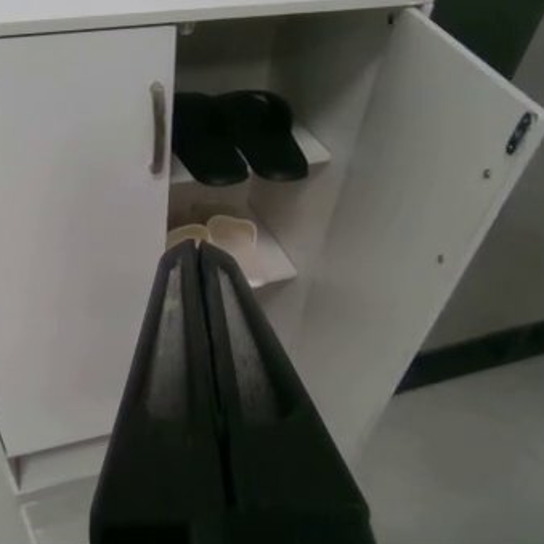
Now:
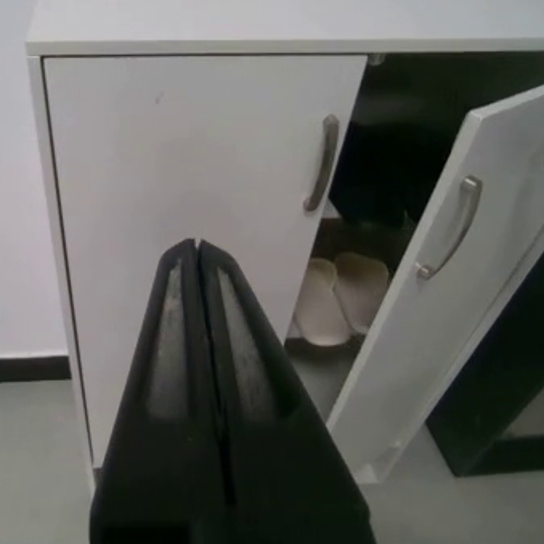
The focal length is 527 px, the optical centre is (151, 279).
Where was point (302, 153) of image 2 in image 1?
[137, 120]
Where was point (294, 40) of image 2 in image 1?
[105, 16]
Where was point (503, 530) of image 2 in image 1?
[390, 446]
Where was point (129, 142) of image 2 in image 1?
out of view
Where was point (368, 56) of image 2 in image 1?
[177, 26]
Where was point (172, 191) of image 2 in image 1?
[23, 169]
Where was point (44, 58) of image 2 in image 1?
out of view
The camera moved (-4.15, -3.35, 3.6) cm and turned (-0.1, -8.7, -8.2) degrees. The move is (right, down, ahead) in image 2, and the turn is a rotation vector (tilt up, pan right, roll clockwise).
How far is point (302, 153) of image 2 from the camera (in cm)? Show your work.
Match in image 1: (137, 120)
Lens distortion: small
With the camera's turn undone = (137, 120) rotated by (0.1, 8.7, 8.2) degrees = (240, 123)
Disparity in x = 240 - 302 = -62 px
Pixels from centre = 240 - 151 = 89 px
Depth = (focal length * move right - pixels from centre * move ahead) / disparity = (527 * (-4.15) - 89 * 3.6) / (-62) = (-2187.05 - 320.4) / (-62) = -2507.45 / (-62) = 40.4 cm
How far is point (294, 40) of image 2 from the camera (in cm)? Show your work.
Match in image 1: (105, 16)
Lens distortion: small
With the camera's turn undone = (105, 16) rotated by (0.1, 8.7, 8.2) degrees = (223, 16)
Disparity in x = 223 - 294 = -71 px
Pixels from centre = 223 - 151 = 72 px
Depth = (focal length * move right - pixels from centre * move ahead) / disparity = (527 * (-4.15) - 72 * 3.6) / (-71) = (-2187.05 - 259.2) / (-71) = -2446.25 / (-71) = 34.5 cm
